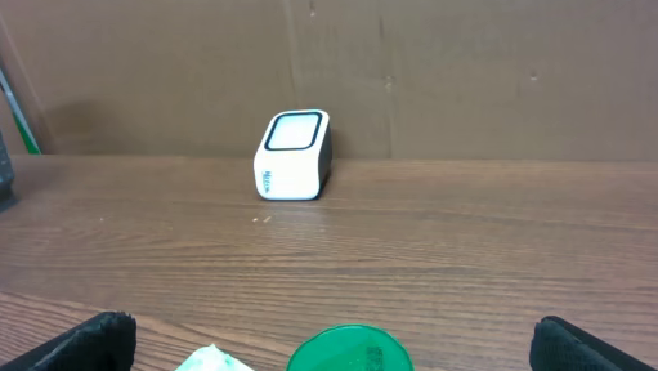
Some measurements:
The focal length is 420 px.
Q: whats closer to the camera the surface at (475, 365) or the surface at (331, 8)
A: the surface at (475, 365)
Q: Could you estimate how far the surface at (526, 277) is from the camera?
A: 37.2 cm
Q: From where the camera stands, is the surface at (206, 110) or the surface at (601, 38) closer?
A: the surface at (601, 38)
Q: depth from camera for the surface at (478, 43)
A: 54.2 cm
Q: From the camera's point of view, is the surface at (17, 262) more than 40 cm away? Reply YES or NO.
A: YES
